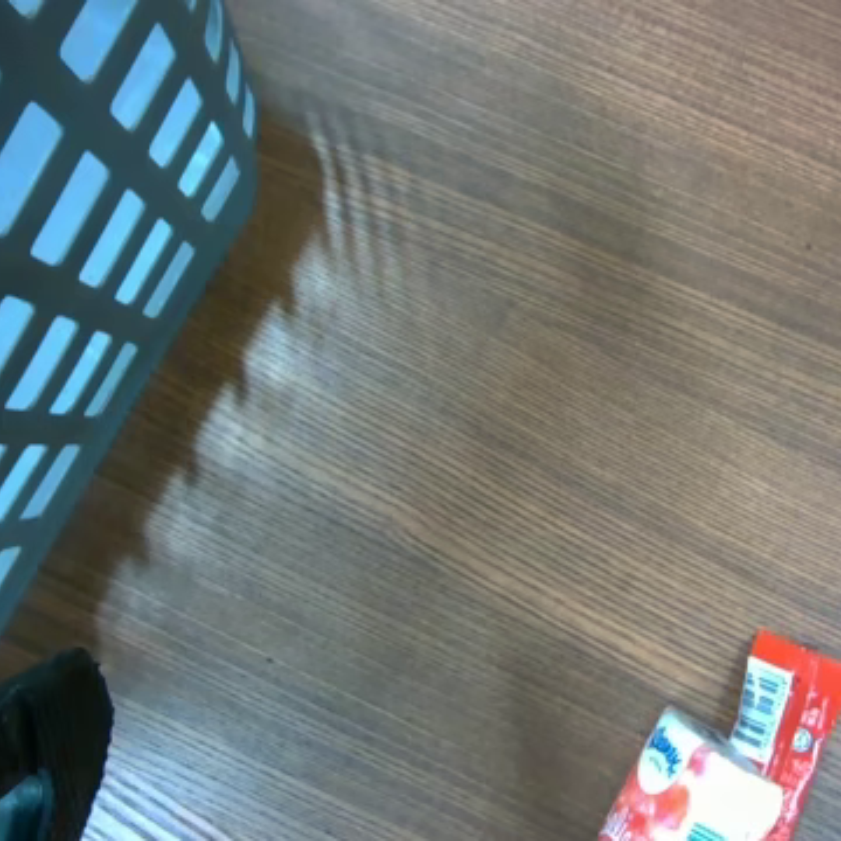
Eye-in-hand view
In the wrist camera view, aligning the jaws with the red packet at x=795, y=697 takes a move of 11.2 cm right and 13.8 cm down.
